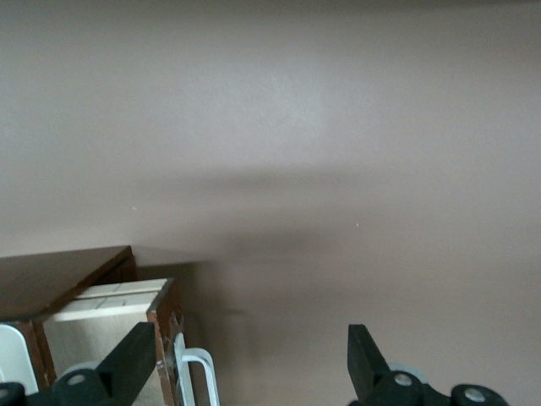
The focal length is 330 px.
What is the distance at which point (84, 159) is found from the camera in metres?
0.469

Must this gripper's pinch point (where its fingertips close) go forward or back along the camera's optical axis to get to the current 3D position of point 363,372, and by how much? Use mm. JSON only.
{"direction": "back", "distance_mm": 41}

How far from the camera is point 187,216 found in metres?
0.487

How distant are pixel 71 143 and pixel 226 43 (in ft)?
0.856

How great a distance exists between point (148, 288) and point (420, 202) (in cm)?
38.8

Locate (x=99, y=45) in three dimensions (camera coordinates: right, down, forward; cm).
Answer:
(-23.3, -21.8, 43.6)

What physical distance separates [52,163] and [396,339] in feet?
1.946

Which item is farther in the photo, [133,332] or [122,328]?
[122,328]

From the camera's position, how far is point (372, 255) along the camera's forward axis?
500mm

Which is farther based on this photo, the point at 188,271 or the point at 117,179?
the point at 188,271

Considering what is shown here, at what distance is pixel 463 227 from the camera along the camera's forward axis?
0.490 meters

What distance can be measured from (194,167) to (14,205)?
278 millimetres

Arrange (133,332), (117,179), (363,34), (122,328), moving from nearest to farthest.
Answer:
(133,332) < (122,328) < (363,34) < (117,179)

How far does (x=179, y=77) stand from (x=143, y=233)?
232mm

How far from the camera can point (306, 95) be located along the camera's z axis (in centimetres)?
44.9

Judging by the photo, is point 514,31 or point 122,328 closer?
point 122,328

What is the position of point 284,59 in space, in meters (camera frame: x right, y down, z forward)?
(0.015, -0.199, 0.440)

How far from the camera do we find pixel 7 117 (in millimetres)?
457

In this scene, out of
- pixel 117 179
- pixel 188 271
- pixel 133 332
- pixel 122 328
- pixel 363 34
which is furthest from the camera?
pixel 188 271

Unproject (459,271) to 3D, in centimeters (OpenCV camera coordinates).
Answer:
(28.9, 9.8, 50.6)

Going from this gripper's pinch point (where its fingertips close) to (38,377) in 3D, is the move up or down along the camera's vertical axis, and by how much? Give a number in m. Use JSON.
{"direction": "down", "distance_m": 0.104}

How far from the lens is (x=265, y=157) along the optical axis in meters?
0.468

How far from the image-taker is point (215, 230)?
49.2 cm

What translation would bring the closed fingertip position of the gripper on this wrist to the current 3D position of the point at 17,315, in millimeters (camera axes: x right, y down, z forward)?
(-223, 47, 136)

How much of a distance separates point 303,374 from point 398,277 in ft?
0.744

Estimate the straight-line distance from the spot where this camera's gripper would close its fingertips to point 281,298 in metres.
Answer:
0.365

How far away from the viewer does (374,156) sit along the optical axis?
0.467 m
